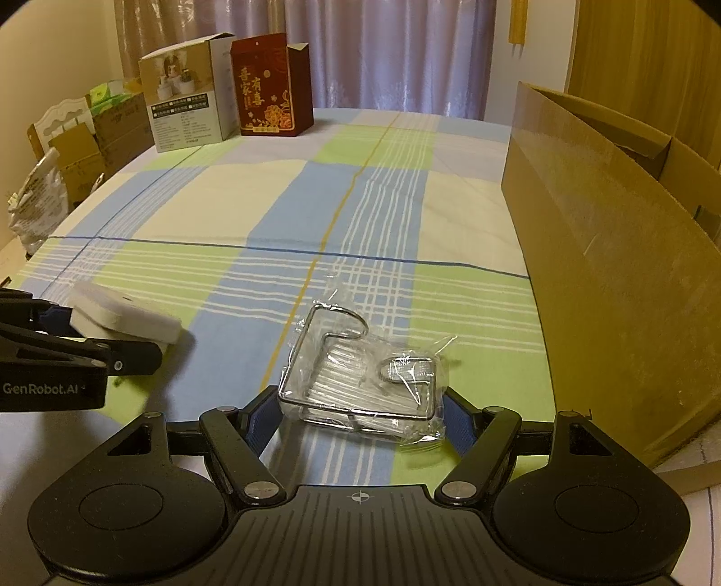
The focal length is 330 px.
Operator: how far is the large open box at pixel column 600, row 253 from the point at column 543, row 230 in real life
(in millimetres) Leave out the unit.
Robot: 86
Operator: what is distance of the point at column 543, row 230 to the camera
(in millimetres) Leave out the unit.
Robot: 205
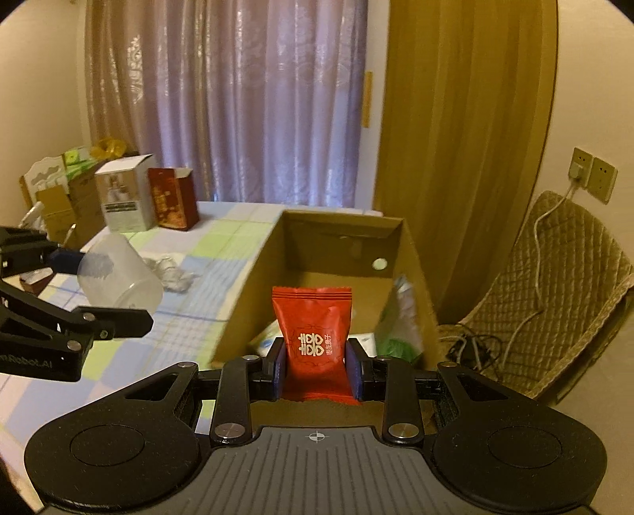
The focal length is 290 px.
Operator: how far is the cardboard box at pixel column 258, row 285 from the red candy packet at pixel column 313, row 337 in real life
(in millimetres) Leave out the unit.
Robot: 251
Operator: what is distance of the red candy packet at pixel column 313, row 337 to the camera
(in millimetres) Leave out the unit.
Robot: 139
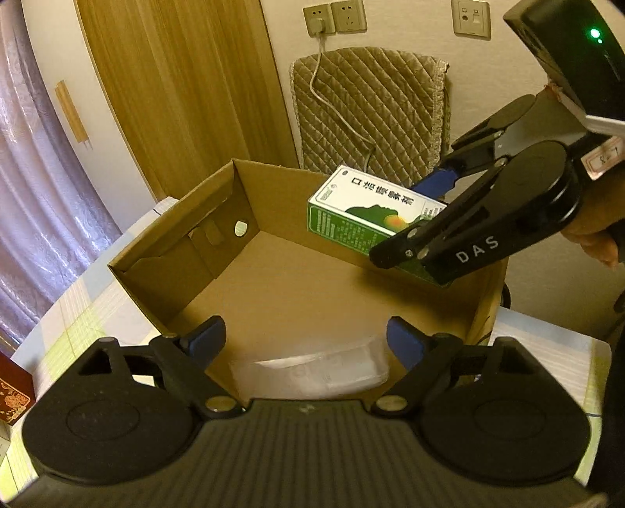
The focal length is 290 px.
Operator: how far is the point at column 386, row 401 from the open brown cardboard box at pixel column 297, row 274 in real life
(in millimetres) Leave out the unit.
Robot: 312
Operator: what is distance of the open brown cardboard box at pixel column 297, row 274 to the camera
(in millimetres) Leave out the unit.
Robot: 371
